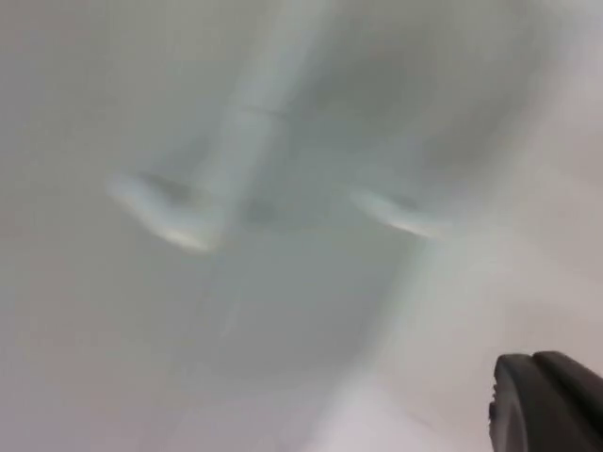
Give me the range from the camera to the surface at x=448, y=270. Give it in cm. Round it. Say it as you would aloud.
Twenty-one centimetres.
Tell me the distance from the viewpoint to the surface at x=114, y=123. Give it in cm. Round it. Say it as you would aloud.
Twenty-three centimetres.
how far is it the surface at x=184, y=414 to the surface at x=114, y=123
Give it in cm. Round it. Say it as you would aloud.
Thirteen centimetres.
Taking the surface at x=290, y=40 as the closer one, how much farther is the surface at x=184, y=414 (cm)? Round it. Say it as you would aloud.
Four centimetres.
